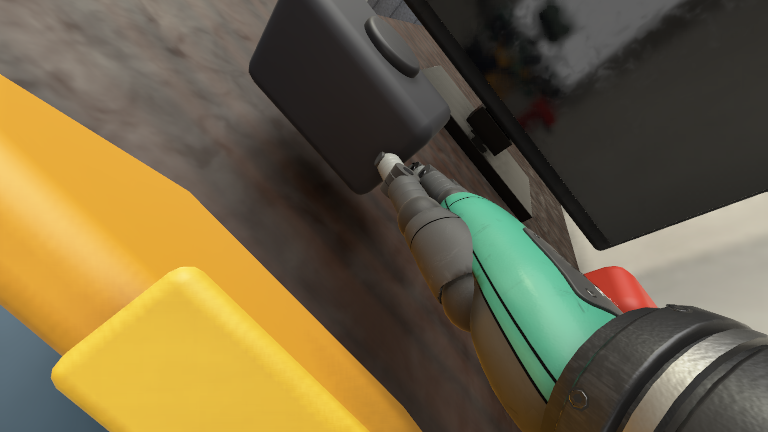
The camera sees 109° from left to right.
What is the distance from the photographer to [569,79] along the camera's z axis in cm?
57.2

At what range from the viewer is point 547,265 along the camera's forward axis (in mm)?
85

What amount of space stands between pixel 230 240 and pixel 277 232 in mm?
105

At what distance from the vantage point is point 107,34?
212 millimetres

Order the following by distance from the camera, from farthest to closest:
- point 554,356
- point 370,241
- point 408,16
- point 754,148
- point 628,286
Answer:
1. point 408,16
2. point 754,148
3. point 370,241
4. point 628,286
5. point 554,356

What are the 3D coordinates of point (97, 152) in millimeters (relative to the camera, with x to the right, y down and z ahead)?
(-62, -14, 60)

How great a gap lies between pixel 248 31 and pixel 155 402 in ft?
1.35

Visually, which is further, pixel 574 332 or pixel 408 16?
pixel 408 16

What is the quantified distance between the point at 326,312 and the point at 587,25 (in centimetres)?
68.0

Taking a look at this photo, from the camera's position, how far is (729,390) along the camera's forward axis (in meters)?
0.04

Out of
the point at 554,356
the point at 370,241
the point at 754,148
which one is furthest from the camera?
the point at 754,148

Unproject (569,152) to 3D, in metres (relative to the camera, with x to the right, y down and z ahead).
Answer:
(0.420, -0.144, 0.634)

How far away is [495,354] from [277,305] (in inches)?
2.64

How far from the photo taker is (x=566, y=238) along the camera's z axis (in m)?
0.97

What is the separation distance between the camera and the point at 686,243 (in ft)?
2.36

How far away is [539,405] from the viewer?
64mm

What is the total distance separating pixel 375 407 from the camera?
0.09 metres

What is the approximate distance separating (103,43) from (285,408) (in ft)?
1.00

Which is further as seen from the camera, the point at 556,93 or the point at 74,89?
the point at 556,93

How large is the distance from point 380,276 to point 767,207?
0.97 meters

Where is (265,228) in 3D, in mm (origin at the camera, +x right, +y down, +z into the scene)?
(-94, 10, 222)

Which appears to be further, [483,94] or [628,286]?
[483,94]

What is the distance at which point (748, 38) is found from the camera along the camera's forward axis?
1.510 feet
